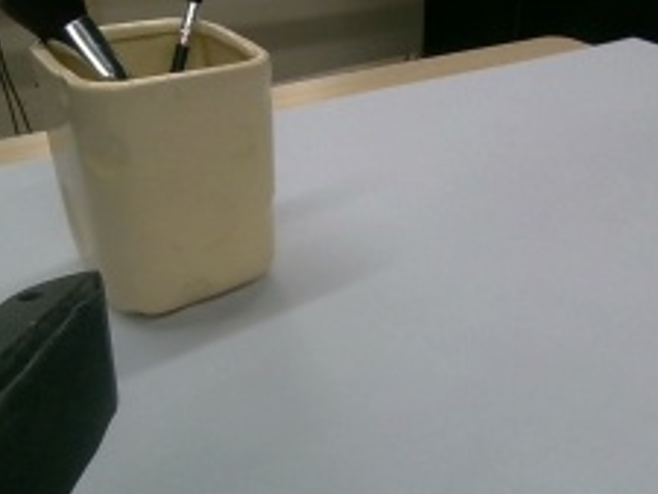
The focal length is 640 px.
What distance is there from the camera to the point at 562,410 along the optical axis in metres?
0.25

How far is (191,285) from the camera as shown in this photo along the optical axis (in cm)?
28.1

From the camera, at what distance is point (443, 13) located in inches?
58.24

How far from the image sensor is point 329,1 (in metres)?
1.76

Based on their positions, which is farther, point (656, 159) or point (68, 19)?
point (656, 159)

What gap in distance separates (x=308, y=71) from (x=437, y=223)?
61.52 inches

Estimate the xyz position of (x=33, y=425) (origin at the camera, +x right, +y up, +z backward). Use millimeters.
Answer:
(-33, -20, -70)

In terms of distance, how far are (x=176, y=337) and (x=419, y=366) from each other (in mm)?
105

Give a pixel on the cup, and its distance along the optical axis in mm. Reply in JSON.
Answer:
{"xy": [165, 168], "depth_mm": 245}

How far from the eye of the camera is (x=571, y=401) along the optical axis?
0.25 m

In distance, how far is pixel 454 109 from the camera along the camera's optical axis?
1.664 feet

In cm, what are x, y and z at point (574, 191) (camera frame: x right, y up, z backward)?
(15.5, 3.5, -39.6)

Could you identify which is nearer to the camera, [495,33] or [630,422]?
[630,422]

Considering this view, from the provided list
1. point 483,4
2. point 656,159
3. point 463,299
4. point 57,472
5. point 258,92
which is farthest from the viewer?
point 483,4

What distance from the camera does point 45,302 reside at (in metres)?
0.08

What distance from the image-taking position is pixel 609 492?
0.21 m

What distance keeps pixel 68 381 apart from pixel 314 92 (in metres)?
0.54

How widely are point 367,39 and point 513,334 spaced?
5.741 feet
